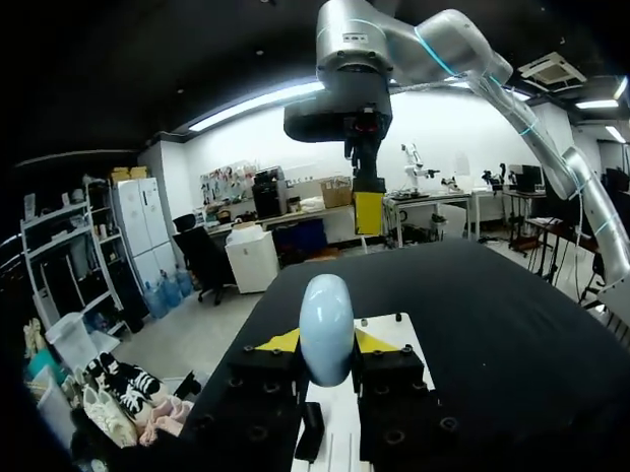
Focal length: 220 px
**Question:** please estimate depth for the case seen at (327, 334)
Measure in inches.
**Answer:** about 3.0 in

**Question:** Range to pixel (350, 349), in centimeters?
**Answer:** about 8.0 cm

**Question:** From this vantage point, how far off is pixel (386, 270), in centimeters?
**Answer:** about 54.6 cm

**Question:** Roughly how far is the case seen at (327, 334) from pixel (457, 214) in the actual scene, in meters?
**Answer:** about 3.076 m

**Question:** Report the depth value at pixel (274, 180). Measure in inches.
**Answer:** about 106.6 in

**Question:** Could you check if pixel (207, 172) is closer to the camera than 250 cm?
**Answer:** no

